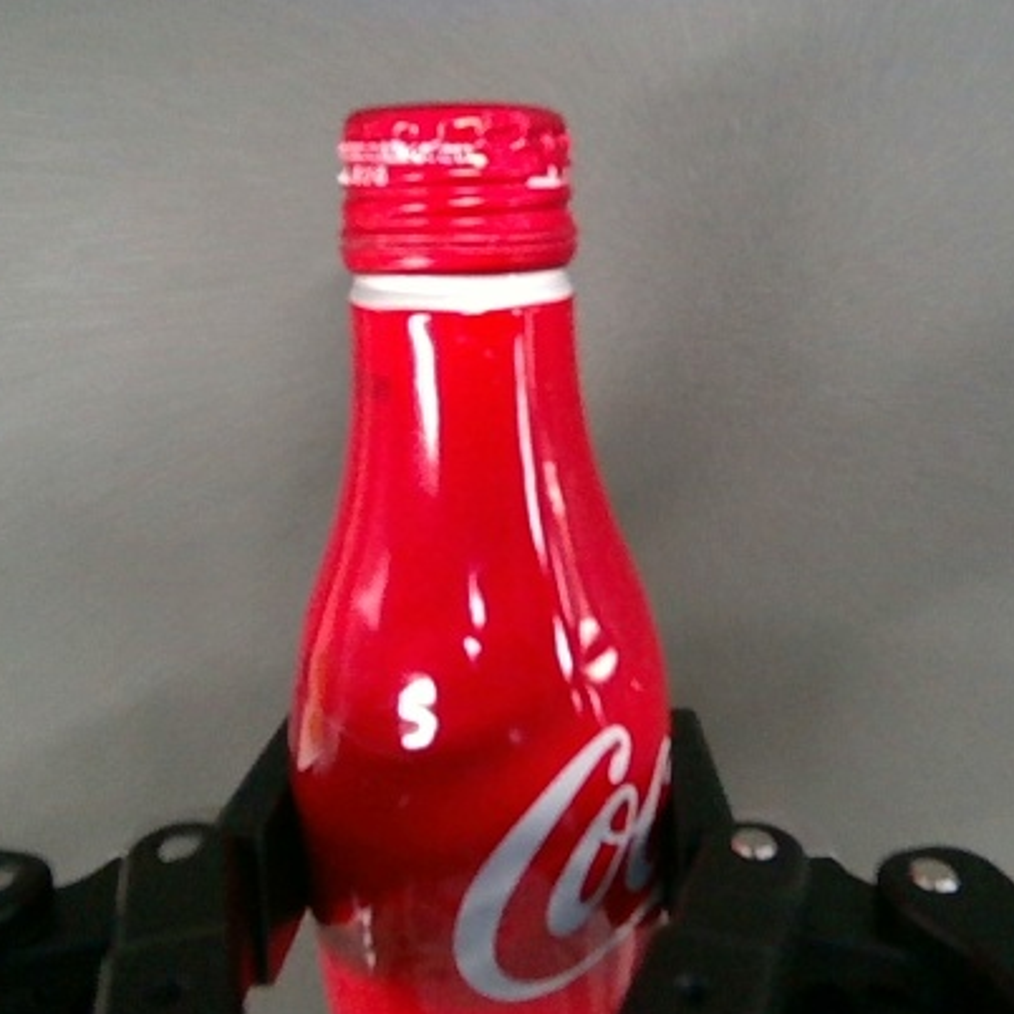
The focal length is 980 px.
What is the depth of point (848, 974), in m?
0.095
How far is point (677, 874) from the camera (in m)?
0.115
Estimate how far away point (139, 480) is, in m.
0.196
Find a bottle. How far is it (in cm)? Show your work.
Position in the image: (483, 699)
Edge pixels: (324, 565), (631, 565)
Size in pixels = 631 − 324 = 307 px
Physical size ≈ 3.9 cm
Depth = focal length × physical size / size in pixels = 980 × 3.9 / 307 = 12.4 cm
